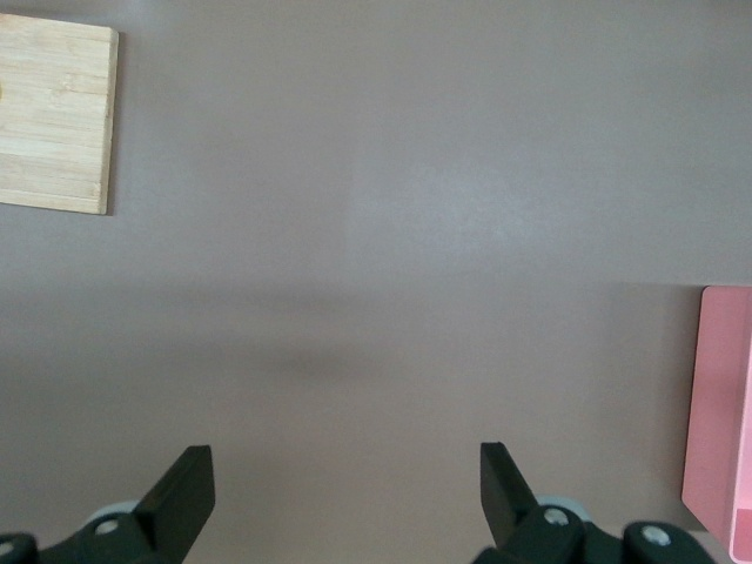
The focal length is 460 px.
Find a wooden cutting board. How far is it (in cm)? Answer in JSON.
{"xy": [53, 111], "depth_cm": 59.5}
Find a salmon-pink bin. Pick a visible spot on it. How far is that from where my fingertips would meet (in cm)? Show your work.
Where the fingertips would meet: pixel (348, 449), depth ≈ 16.4 cm
Salmon-pink bin: pixel (719, 411), depth ≈ 54.2 cm
Ahead = object depth - fingertip depth = 54.2 - 16.4 = 37.8 cm
Right of the fingertips ≈ 42.1 cm
Down from the fingertips ≈ 9.4 cm
Distance = √(ahead² + right² + down²) = √(37.8² + 42.1² + 9.4²) = 57.4 cm
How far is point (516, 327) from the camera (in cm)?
60.6
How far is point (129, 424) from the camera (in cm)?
63.8
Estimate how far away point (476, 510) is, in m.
0.63
